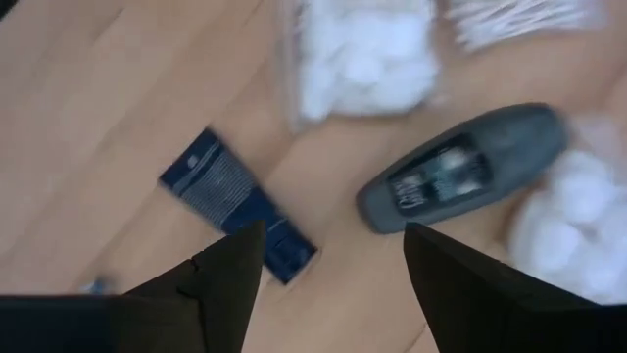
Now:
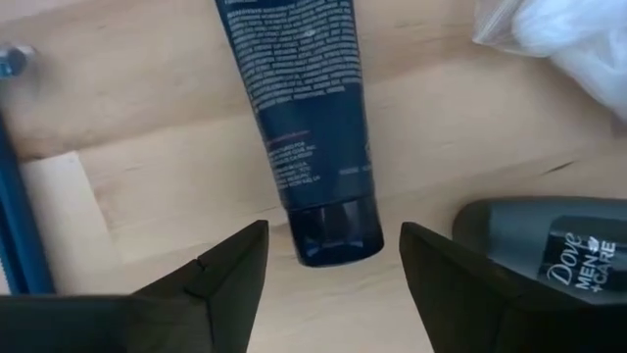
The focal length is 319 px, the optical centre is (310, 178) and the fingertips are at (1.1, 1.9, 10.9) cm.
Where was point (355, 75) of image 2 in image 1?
[251, 184]
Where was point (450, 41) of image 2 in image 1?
[285, 133]
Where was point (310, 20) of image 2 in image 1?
[217, 176]
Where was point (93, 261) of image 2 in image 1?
out of view
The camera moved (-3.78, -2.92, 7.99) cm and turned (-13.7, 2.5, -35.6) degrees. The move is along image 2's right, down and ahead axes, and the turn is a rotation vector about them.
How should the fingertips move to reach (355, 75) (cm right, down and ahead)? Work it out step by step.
Match in image 1: (251, 184)
Lens distortion: small
With the camera's turn undone = (251, 184) rotated by (13.7, -2.5, 35.6) degrees = (266, 69)
Parallax in x = 266 - 355 = -89 px
Pixels from centre = 266 - 310 = -44 px
Depth = (focal length * move right - pixels from centre * move ahead) / parallax = (319 * (-3.78) - (-44) * 7.99) / (-89) = (-1205.82 - (-351.56)) / (-89) = -854.26 / (-89) = 9.6 cm
Right of the camera = (x - centre x) * depth / focal length = (355 - 310) * 9.6 / 319 = 1.4 cm
Down from the camera = (y - centre y) * depth / focal length = (75 - 178) * 9.6 / 319 = -3.1 cm
From the fingertips = (right, down, depth) - fingertips = (1.4, -3.1, 9.6) - (1.1, 1.9, 10.9) = (0.3, -5.0, -1.3) cm
Would closing now pinch that exact spot? no
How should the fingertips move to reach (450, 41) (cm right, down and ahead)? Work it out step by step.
Match in image 1: (285, 133)
Lens distortion: small
With the camera's turn undone = (285, 133) rotated by (13.7, -2.5, 35.6) degrees = (327, 45)
Parallax in x = 327 - 450 = -123 px
Pixels from centre = 327 - 310 = 17 px
Depth = (focal length * move right - pixels from centre * move ahead) / parallax = (319 * (-3.78) - 17 * 7.99) / (-123) = (-1205.82 - 135.83) / (-123) = -1341.65 / (-123) = 10.9 cm
Right of the camera = (x - centre x) * depth / focal length = (450 - 310) * 10.9 / 319 = 4.8 cm
Down from the camera = (y - centre y) * depth / focal length = (41 - 178) * 10.9 / 319 = -4.7 cm
From the fingertips = (right, down, depth) - fingertips = (4.8, -4.7, 10.9) - (1.1, 1.9, 10.9) = (3.7, -6.6, 0.0) cm
Would closing now pinch that exact spot? no
